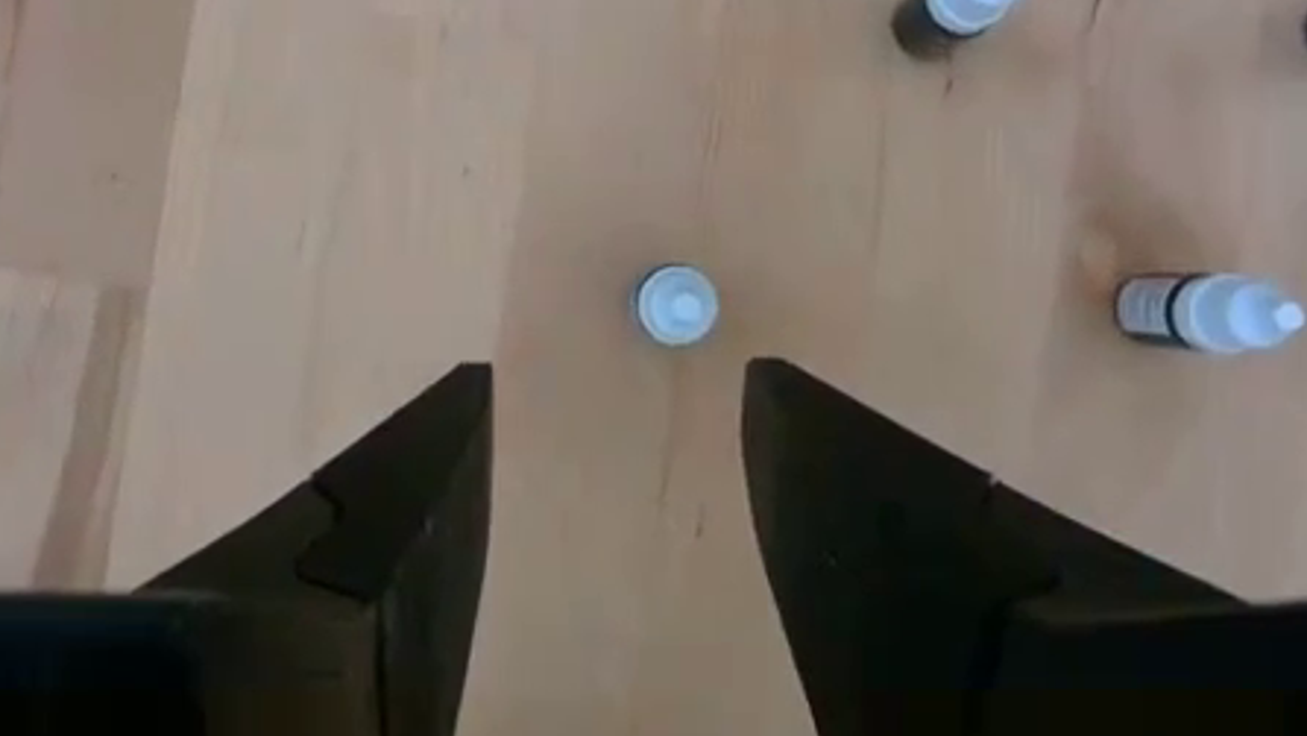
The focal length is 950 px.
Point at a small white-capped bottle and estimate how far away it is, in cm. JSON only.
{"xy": [1220, 315], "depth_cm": 21.5}
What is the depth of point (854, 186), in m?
0.249
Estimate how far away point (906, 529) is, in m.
0.069
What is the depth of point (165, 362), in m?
0.252
